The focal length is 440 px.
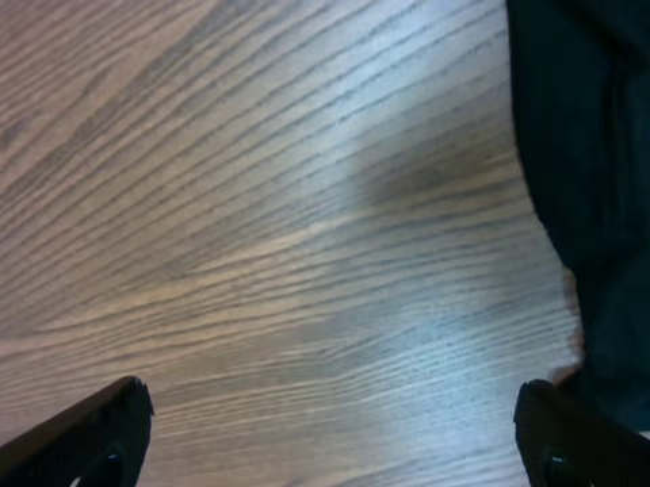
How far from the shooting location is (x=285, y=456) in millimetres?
300

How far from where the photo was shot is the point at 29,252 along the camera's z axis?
29.0 centimetres

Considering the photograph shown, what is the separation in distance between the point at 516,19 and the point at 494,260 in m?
0.11

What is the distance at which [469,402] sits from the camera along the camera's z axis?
9.96 inches

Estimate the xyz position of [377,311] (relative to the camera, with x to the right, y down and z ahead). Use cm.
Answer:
(2.9, 3.8, 24.7)

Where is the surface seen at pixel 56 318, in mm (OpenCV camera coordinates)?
(-185, 52, 304)

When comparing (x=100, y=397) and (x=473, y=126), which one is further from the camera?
(x=473, y=126)

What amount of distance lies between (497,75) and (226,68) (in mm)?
130

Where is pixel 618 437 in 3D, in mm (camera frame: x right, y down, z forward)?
(44, 29, 65)

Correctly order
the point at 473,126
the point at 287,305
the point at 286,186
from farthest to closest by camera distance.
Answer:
1. the point at 287,305
2. the point at 286,186
3. the point at 473,126

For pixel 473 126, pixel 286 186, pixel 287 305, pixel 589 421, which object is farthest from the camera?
pixel 287 305

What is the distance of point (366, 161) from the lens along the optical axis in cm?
22.0

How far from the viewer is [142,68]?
23.0 centimetres

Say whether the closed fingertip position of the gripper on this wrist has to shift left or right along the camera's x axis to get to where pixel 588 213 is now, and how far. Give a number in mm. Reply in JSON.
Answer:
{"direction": "right", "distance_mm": 110}

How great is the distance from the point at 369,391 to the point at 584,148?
17.6 cm

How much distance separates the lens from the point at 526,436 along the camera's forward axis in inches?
3.54

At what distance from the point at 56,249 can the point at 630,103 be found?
316 mm

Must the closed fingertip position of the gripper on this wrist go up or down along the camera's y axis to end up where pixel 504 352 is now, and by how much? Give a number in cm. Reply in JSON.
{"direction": "down", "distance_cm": 2.5}

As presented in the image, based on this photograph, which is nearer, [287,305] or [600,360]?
[600,360]

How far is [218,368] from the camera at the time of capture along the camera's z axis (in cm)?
28.7

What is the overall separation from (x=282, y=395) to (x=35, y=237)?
7.44 inches

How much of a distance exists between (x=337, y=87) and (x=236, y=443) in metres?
0.24

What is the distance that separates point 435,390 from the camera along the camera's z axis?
255 mm

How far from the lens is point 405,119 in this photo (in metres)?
0.21

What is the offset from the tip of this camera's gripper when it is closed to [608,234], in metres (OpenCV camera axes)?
(0.116, -0.038, 0.084)

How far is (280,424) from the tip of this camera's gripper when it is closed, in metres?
0.22

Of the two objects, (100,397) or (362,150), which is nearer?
(100,397)
